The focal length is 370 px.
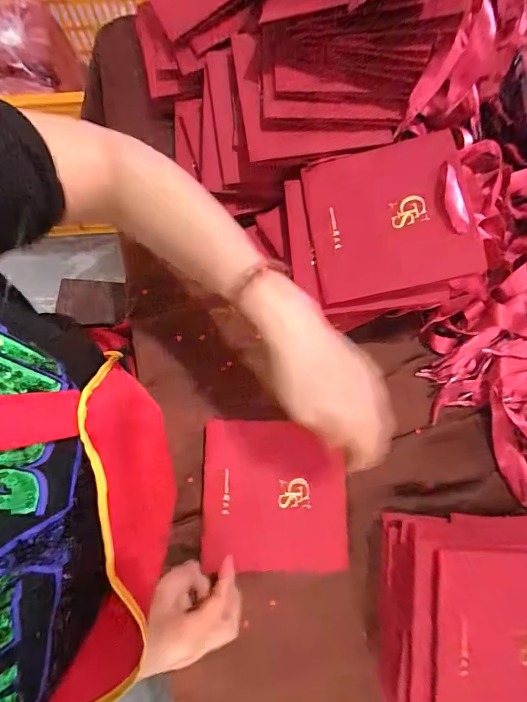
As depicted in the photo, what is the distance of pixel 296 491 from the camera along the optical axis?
1.177 feet

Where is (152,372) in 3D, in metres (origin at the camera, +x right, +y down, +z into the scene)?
(-0.118, 0.023, 0.386)

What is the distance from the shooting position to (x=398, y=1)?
0.290 metres

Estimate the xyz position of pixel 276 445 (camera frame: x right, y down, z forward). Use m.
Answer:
(0.013, 0.094, 0.365)

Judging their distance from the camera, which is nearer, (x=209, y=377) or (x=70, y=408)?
(x=70, y=408)

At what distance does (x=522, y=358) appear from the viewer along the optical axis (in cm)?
37.5

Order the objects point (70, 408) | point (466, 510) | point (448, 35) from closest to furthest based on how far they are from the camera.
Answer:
1. point (70, 408)
2. point (448, 35)
3. point (466, 510)

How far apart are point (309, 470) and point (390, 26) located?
396mm

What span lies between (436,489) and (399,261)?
0.231 m

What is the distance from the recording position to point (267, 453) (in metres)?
0.364

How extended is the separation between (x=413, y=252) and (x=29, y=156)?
294mm

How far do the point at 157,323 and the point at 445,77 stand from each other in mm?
353

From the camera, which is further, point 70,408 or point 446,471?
point 446,471

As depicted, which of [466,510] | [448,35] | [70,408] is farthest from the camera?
[466,510]

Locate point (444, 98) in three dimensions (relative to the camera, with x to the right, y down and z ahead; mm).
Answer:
(176, -245, 354)

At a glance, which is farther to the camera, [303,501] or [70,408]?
[303,501]

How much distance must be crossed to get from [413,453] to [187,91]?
1.551 feet

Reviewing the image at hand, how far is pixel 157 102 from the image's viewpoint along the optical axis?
17.22 inches

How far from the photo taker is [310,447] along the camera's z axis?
14.33 inches

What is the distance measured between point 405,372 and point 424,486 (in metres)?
0.118

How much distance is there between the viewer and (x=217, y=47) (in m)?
0.390

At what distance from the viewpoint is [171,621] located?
0.957ft

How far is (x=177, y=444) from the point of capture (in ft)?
1.243
